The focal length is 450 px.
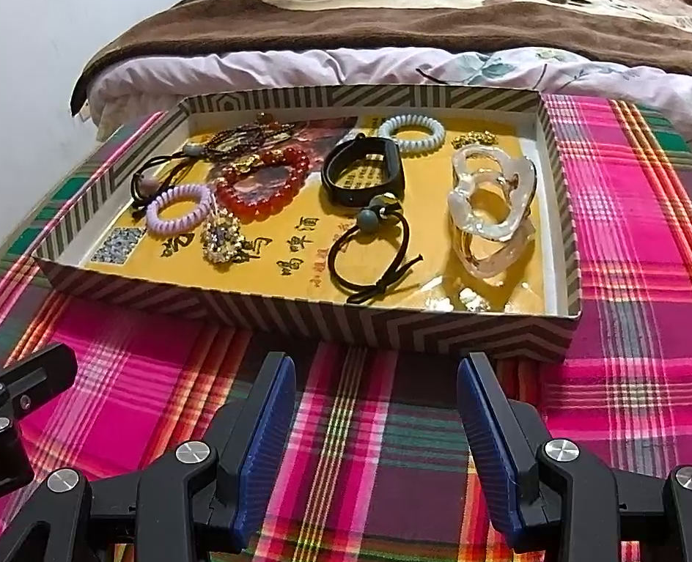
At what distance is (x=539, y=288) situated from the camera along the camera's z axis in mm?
220

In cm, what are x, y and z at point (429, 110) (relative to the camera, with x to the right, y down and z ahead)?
(6.8, -14.0, 34.8)

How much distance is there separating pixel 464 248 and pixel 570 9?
2.961 ft

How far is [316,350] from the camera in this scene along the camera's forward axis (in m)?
0.218

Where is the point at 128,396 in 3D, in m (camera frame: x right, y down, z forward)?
(-0.114, 0.062, 0.212)

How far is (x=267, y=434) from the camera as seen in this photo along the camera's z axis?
9.2 cm

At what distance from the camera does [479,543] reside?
0.144 metres

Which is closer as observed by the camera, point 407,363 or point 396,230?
point 407,363

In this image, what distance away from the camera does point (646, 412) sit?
0.536ft

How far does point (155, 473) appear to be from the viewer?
7.4 centimetres

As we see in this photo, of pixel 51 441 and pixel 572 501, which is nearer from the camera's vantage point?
pixel 572 501

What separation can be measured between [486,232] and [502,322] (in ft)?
0.159

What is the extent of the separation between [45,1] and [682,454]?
1781 mm

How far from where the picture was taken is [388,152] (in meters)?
0.291

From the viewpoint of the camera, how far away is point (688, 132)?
48.6cm

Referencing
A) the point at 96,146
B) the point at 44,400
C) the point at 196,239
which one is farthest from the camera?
the point at 96,146

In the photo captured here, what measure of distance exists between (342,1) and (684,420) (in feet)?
3.242

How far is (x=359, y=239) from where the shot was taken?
263mm

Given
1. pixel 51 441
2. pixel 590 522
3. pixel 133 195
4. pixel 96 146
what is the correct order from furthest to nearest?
pixel 96 146, pixel 133 195, pixel 51 441, pixel 590 522

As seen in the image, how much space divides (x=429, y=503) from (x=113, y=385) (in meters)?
0.170

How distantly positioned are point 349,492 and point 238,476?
10.5 cm

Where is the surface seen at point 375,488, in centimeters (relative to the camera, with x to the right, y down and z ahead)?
(1.1, 8.3, 16.7)

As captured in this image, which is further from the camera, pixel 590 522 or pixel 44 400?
pixel 44 400
